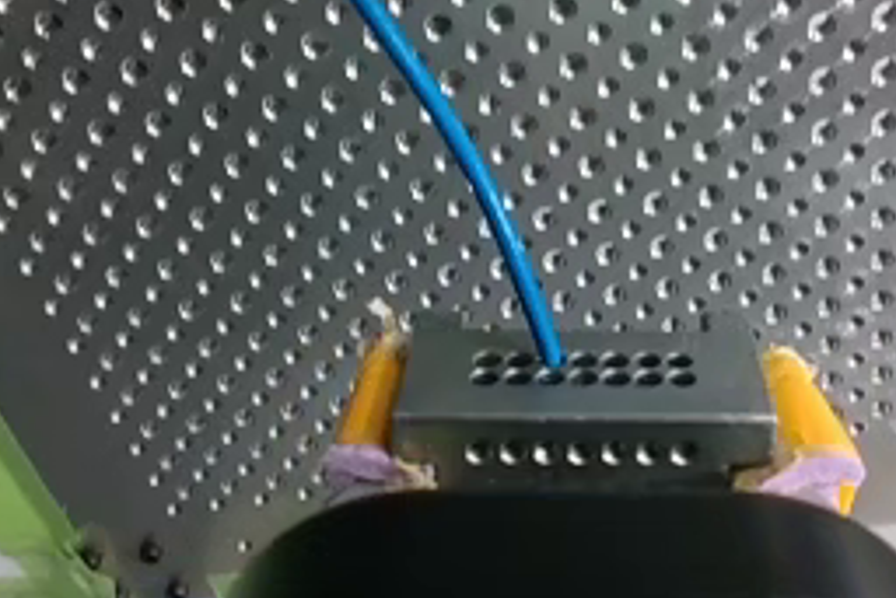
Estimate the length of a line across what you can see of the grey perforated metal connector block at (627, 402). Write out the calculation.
Physical size ~ 3.9 cm
Endpoints: (400, 402), (768, 402)
Size in the image = 768 - 400 = 368 px
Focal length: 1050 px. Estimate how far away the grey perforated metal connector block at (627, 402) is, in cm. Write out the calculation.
Distance = focal length * physical size / size in the image = 1050 * 3.9 / 368 = 11.1 cm
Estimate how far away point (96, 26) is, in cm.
33.2
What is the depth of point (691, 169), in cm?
36.7
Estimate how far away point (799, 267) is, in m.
0.393
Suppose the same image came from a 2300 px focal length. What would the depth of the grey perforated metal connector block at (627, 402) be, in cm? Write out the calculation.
Distance = focal length * physical size / size in the image = 2300 * 3.9 / 368 = 24.4 cm
